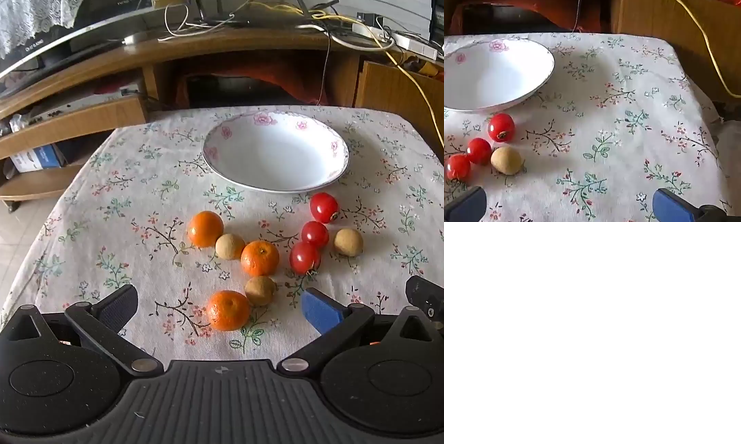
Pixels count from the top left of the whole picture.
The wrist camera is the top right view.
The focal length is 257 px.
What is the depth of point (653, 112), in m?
0.307
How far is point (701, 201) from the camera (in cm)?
21.3
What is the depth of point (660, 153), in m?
0.263
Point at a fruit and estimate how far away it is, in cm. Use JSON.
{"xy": [507, 161], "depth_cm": 23.7}
